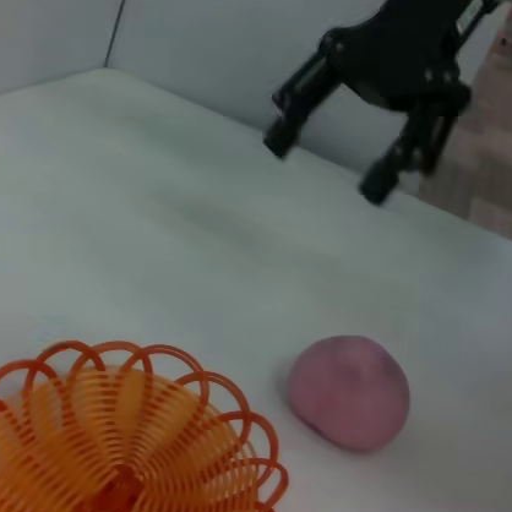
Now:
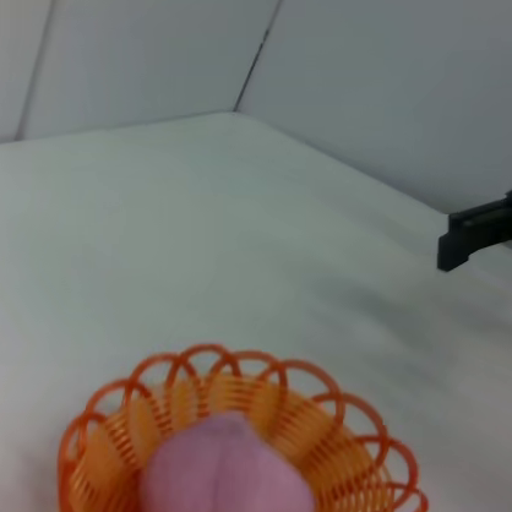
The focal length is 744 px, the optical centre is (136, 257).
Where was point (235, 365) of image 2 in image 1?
[97, 359]
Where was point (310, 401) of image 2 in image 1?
[175, 384]
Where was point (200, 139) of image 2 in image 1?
[69, 101]
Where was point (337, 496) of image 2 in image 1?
[206, 478]
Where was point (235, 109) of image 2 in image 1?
[106, 64]
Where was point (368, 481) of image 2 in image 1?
[234, 459]
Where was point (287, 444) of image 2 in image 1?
[156, 430]
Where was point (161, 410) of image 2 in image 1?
[20, 421]
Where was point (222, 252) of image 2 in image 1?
[93, 227]
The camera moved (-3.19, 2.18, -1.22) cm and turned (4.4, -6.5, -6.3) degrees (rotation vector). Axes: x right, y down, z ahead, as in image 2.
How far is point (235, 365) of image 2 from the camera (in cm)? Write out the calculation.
Same point in image 1: (97, 359)
Lens distortion: small
With the camera's turn undone = (97, 359) rotated by (-4.4, 6.5, 6.3) degrees = (167, 418)
Parallax in x = 167 − 235 = -68 px
Pixels from centre = 167 − 136 = 31 px
Depth = (focal length × move right − pixels from centre × move ahead) ÷ parallax = (744 × (-3.19) − 31 × (-1.22)) ÷ (-68) = (-2373.36 − (-37.82)) ÷ (-68) = -2335.54 ÷ (-68) = 34.3 cm
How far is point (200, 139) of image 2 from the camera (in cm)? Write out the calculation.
Same point in image 1: (69, 101)
Lens distortion: small
With the camera's turn undone = (69, 101) rotated by (-4.4, 6.5, 6.3) degrees = (168, 158)
Parallax in x = 168 − 200 = -32 px
Pixels from centre = 168 − 136 = 32 px
Depth = (focal length × move right − pixels from centre × move ahead) ÷ parallax = (744 × (-3.19) − 32 × (-1.22)) ÷ (-32) = (-2373.36 − (-39.04)) ÷ (-32) = -2334.32 ÷ (-32) = 72.9 cm
